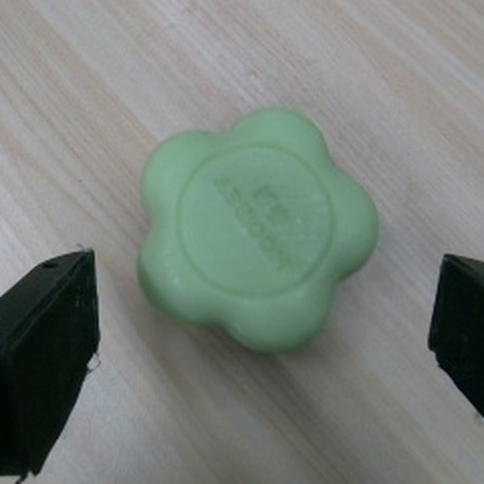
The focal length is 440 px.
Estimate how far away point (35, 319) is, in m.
0.068
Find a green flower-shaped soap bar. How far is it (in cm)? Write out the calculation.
Location: (265, 222)
Edges: (143, 180), (359, 264)
Apparent size = sqrt((359 - 143)^2 + (264 - 180)^2) = 232 px
Real size ≈ 5.9 cm
Depth = focal length * real size / apparent size = 440 * 5.9 / 232 = 11.2 cm
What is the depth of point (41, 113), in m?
0.147
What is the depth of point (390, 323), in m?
0.141
